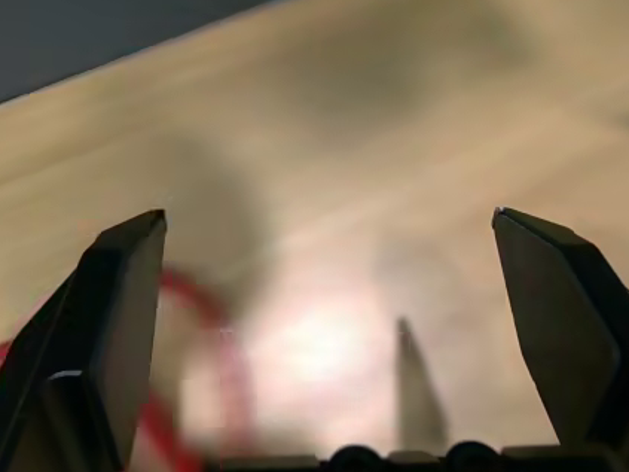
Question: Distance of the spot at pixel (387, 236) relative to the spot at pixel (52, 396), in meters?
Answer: Roughly 0.146 m in a straight line.

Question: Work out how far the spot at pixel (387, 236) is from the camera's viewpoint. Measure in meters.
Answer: Maybe 0.209 m.

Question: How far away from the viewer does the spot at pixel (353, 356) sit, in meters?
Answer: 0.196 m, roughly.

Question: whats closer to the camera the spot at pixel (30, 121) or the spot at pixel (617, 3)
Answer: The spot at pixel (30, 121), it seems.

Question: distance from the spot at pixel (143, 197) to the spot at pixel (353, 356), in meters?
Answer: 0.091 m or so.

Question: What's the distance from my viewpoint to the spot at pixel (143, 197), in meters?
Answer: I'd estimate 0.205 m.

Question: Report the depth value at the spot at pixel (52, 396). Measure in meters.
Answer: Approximately 0.078 m.

